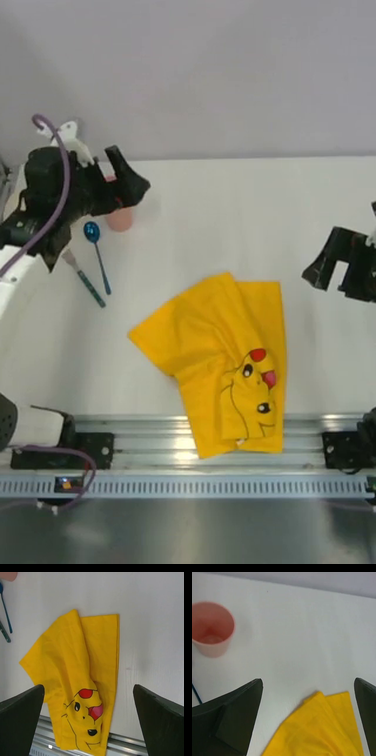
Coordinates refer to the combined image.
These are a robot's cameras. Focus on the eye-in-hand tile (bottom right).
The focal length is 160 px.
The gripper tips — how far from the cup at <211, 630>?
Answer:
31.7cm
